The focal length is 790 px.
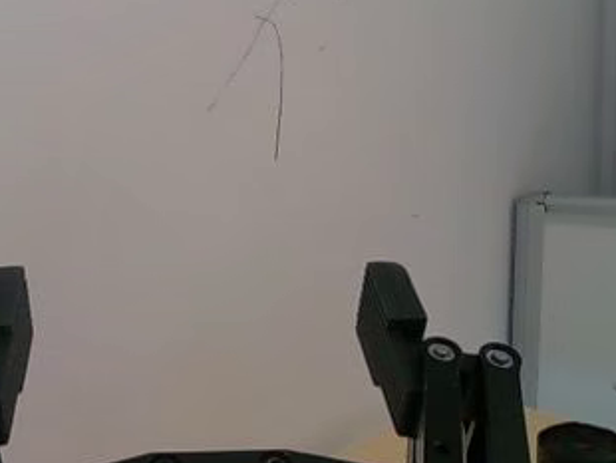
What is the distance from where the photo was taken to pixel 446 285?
853 mm

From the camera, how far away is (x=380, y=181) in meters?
0.72

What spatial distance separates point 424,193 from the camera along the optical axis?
2.589ft

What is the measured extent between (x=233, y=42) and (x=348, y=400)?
351 mm

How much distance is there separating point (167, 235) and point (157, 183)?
0.120ft

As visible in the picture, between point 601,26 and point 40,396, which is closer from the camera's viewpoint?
point 40,396

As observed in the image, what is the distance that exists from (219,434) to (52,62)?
305 millimetres

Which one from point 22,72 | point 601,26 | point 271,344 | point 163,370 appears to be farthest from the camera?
point 601,26

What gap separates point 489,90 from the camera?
2.870 ft

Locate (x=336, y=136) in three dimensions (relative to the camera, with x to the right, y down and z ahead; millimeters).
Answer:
(22, -79, 658)

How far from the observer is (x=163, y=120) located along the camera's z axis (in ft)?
1.63

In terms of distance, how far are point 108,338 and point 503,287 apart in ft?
1.98

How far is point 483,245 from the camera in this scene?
0.91 meters

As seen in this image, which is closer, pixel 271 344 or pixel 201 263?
pixel 201 263

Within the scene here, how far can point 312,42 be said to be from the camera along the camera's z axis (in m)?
0.62

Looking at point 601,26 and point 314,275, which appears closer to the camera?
point 314,275

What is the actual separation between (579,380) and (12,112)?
75.6 centimetres

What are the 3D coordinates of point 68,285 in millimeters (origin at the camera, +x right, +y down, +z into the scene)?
(-142, 32, 454)

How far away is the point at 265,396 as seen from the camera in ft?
2.05

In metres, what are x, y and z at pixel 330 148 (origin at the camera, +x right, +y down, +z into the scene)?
(0.017, -0.069, 0.655)

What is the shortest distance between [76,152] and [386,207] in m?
0.36

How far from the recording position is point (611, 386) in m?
0.94

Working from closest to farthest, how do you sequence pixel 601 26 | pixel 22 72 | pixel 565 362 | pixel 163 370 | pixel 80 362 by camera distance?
pixel 22 72 → pixel 80 362 → pixel 163 370 → pixel 565 362 → pixel 601 26
